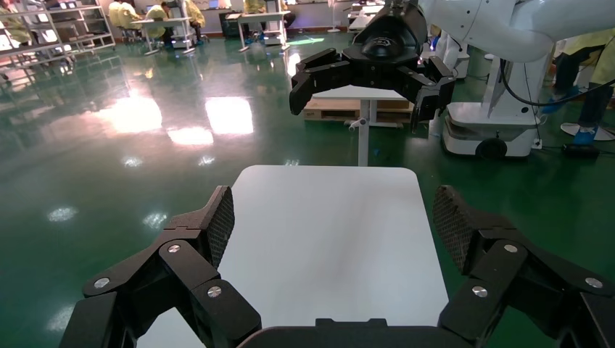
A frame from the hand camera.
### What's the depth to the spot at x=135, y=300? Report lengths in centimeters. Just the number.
9.6

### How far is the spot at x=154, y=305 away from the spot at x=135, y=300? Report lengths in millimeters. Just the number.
7

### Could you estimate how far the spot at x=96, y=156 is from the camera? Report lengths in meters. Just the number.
2.125

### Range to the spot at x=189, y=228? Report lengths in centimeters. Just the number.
12.0

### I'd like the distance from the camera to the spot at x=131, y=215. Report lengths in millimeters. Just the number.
1631

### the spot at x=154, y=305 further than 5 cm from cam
Yes.

